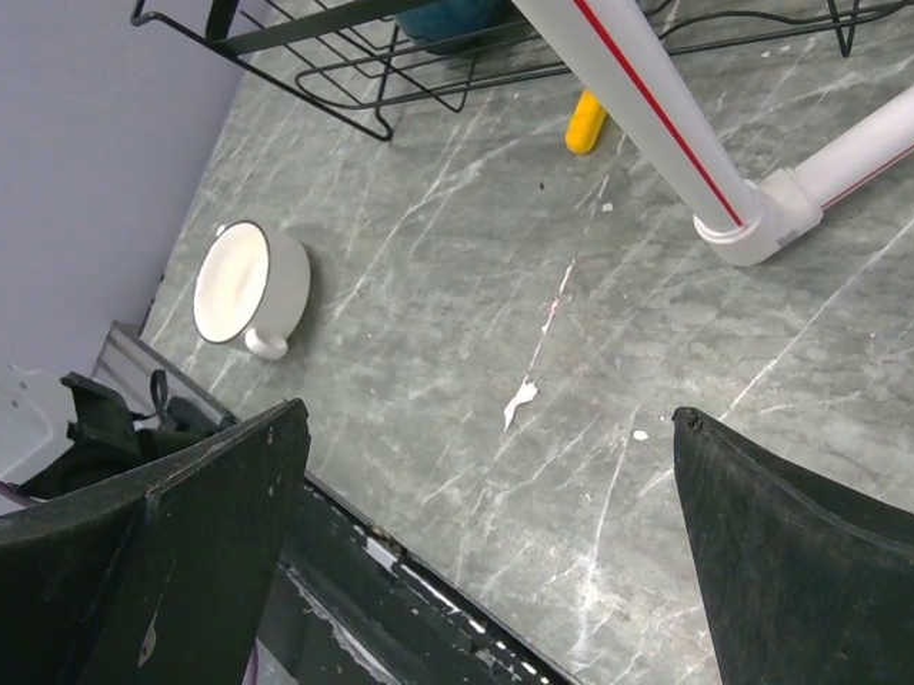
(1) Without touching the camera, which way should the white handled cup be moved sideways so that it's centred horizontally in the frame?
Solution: right
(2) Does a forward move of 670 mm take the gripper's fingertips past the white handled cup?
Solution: yes
